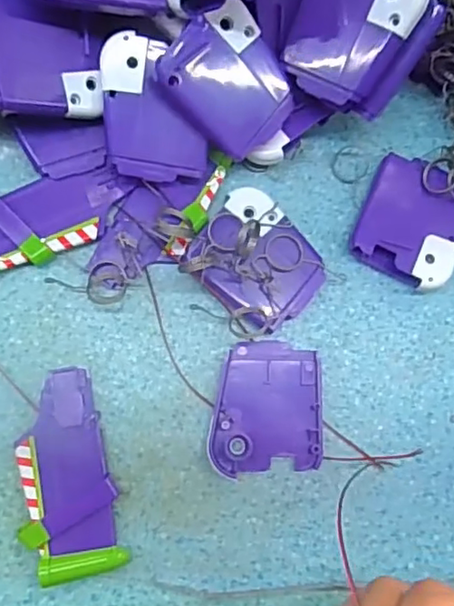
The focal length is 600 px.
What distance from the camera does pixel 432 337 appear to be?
11.77 inches

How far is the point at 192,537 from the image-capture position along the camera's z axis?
0.902ft

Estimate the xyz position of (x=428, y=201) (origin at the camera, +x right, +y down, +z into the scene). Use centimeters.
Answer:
(10.1, -5.1, 29.8)

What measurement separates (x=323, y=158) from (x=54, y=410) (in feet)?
0.60

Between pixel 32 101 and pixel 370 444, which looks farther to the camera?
pixel 370 444

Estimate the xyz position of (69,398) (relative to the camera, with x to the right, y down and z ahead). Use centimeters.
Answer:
(-7.2, 4.4, 27.4)

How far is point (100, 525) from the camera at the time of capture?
0.26 meters

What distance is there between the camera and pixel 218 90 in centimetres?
26.9

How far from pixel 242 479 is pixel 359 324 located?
0.10 meters

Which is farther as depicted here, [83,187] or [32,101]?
[83,187]

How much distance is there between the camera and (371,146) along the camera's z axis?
1.017 ft

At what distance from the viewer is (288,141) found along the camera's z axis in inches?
11.42

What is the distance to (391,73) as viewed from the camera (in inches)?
10.61

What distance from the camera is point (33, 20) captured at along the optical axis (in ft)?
0.85

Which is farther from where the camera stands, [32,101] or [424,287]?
[424,287]

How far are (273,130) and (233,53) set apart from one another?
0.128ft

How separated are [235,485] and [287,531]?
0.108ft

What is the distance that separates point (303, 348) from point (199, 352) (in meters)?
0.05

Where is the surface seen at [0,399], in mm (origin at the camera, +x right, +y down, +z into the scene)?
(-104, 45, 276)

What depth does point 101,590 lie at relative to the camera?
0.27 m

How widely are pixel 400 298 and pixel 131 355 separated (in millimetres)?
137
